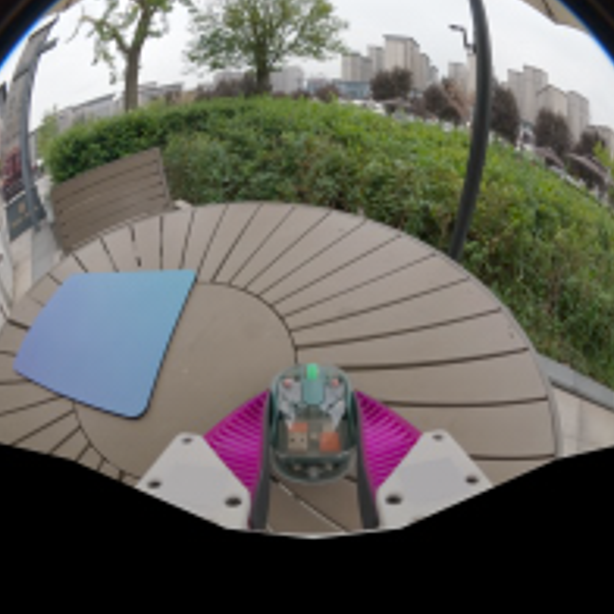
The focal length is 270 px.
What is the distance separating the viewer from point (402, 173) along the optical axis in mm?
1366

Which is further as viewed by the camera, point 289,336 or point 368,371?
point 289,336

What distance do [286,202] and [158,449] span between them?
1902mm

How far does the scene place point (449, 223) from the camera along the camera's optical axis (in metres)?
1.281

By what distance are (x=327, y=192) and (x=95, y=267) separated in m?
1.569

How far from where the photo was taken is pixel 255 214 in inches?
19.27

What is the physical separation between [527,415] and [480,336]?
0.365 ft

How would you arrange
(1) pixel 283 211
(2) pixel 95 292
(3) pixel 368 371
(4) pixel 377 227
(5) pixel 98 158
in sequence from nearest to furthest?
(3) pixel 368 371
(2) pixel 95 292
(4) pixel 377 227
(1) pixel 283 211
(5) pixel 98 158

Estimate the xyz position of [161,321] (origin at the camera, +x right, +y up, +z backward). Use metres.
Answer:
(-0.159, -0.017, -0.270)

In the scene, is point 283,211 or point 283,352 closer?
point 283,352

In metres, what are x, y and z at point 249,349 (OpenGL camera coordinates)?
(-0.055, -0.040, -0.253)

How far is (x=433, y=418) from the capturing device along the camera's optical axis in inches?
7.79

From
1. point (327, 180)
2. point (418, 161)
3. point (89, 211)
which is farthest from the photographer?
point (327, 180)

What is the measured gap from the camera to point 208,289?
0.318 meters

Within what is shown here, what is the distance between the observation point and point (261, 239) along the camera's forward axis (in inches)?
16.30

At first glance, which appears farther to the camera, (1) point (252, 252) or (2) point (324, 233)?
(2) point (324, 233)

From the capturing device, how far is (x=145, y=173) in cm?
80.2

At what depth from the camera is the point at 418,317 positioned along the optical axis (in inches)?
11.36

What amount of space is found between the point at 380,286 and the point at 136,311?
0.298 m

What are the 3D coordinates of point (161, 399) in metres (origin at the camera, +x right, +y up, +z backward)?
(-0.127, -0.082, -0.205)

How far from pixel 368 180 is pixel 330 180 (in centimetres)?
26.9

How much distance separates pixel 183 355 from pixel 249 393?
0.260 feet

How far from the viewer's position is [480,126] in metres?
0.481
